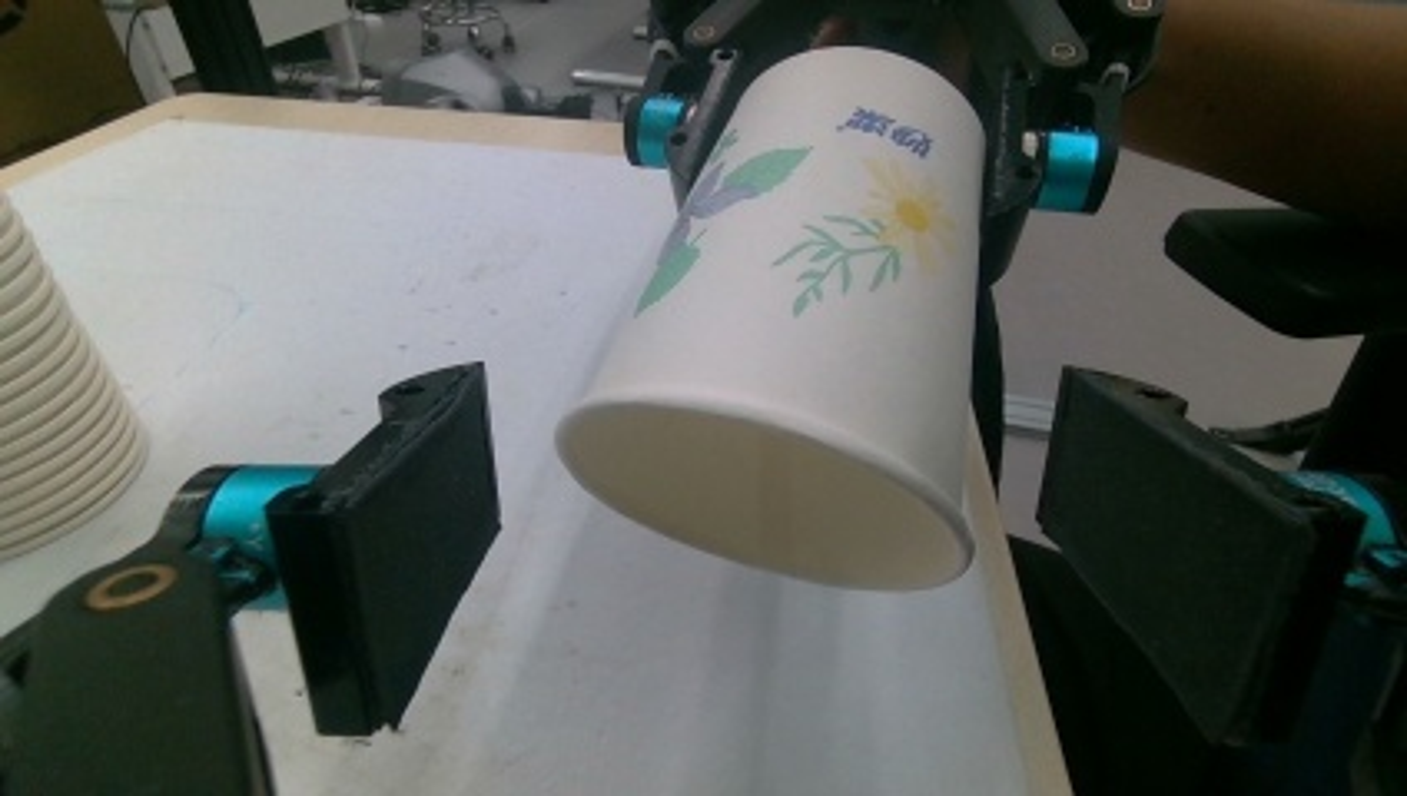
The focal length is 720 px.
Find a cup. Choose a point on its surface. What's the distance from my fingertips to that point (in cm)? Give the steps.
Where the fingertips would meet: at (765, 445), depth ≈ 11.4 cm
Cup: at (798, 313), depth ≈ 9.7 cm
Ahead = object depth − fingertip depth = 9.7 − 11.4 = -1.7 cm
Right of the fingertips ≈ 0.3 cm
Down from the fingertips ≈ -1.9 cm
Total distance = √(ahead² + right² + down²) = √((-1.7)² + 0.3² + (-1.9)²) = 2.6 cm
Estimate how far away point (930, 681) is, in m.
0.192
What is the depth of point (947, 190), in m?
0.118
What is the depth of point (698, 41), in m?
0.159
